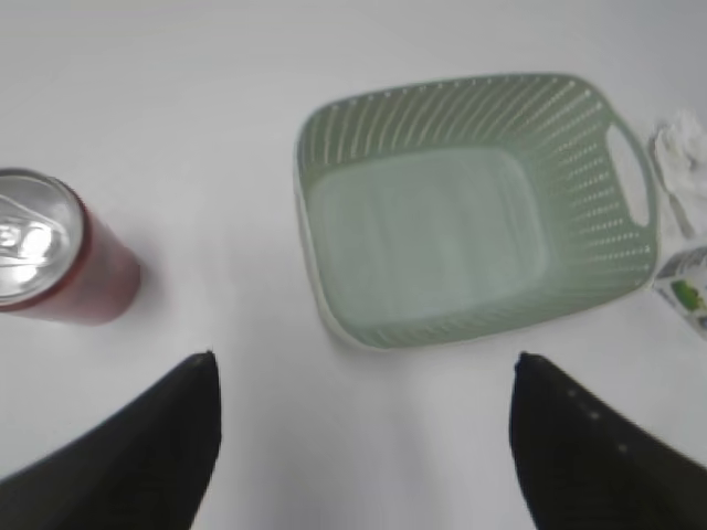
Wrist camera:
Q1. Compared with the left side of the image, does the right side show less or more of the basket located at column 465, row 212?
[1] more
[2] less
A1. [1] more

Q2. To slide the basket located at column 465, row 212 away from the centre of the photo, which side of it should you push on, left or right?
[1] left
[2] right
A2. [1] left

